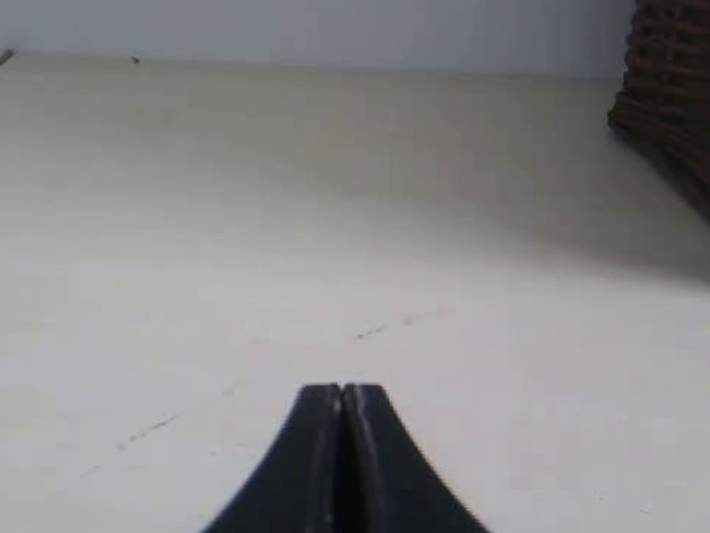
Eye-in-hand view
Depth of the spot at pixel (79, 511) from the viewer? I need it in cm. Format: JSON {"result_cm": 30.2}
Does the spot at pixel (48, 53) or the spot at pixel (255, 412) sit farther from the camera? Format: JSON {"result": "spot at pixel (48, 53)"}
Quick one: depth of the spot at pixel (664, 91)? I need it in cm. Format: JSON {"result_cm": 50.1}
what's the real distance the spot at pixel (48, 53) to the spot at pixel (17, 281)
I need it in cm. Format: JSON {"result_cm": 36.1}
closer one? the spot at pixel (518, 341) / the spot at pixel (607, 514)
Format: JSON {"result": "spot at pixel (607, 514)"}
